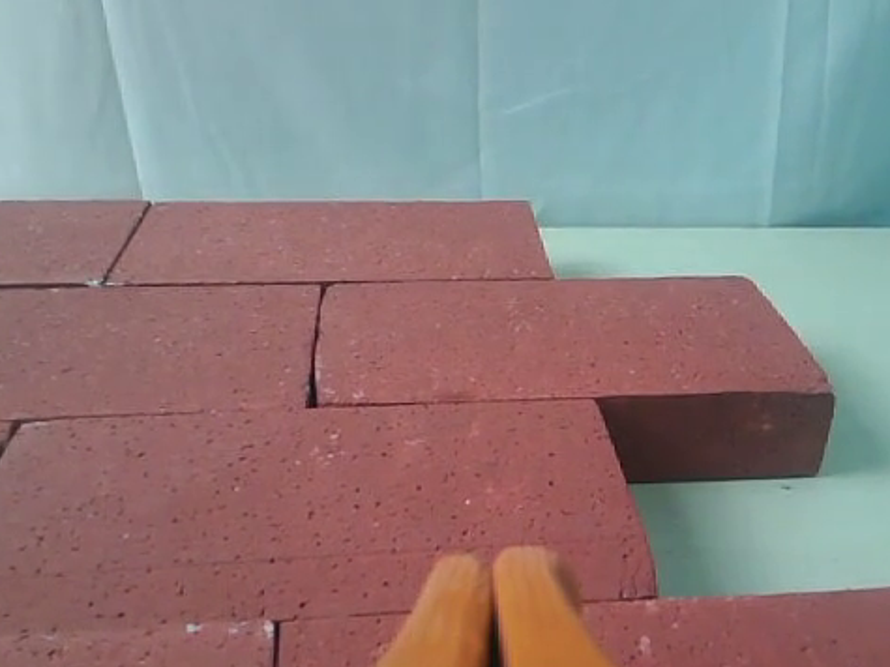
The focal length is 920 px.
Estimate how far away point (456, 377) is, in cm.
41.7
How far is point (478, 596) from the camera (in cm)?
10.1
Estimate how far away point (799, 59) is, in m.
0.660
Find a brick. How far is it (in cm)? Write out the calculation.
Position in the image: (705, 383)
Edge pixels: (317, 385), (825, 376)
Size in the image = √((825 - 317)² + (385 - 376)²) = 508 px
Physical size ≈ 23.1 cm
Distance = focal length × physical size / size in the image = 920 × 23.1 / 508 = 41.8 cm
